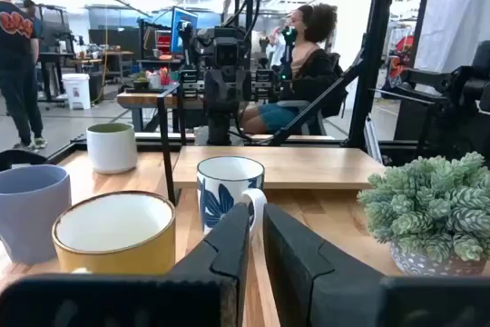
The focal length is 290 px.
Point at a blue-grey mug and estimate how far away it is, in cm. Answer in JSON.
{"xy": [24, 194], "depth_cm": 31.6}
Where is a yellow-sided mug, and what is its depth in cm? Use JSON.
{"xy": [113, 232], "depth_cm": 25.0}
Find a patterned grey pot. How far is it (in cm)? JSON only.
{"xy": [416, 264], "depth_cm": 32.5}
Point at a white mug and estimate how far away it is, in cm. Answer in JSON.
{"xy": [240, 168], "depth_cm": 40.5}
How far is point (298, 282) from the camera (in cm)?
6.8
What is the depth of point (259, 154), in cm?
61.9
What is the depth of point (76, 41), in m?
4.747
